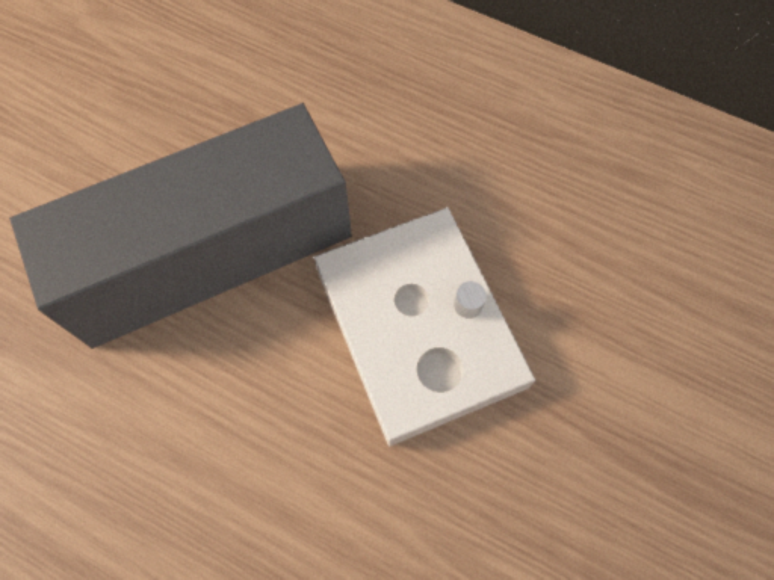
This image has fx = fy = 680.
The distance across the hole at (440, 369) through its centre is 1.8 cm.
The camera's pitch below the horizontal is 68°.
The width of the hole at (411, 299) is 1.4 cm.
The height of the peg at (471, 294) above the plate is 1.1 cm.
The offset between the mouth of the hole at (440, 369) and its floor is 0.9 cm.
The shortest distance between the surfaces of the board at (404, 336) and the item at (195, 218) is 0.7 cm.
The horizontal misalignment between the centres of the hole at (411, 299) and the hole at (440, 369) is 3.1 cm.
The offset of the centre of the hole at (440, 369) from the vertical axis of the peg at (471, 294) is 2.9 cm.
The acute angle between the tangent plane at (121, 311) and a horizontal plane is 90°.
